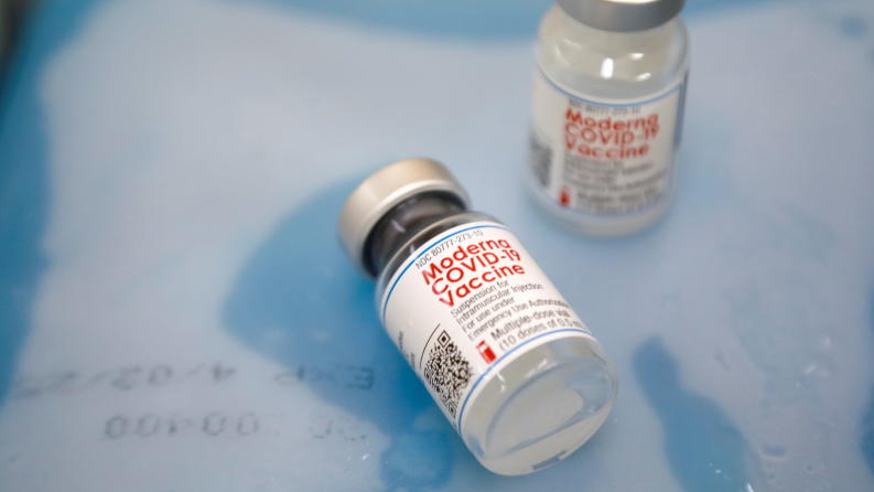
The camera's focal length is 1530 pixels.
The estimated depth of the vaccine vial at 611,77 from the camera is 24.4 cm.
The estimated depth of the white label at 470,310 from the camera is 22.6 cm.
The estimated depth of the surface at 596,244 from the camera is 26.6 cm.
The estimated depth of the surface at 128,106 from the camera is 28.5 cm.
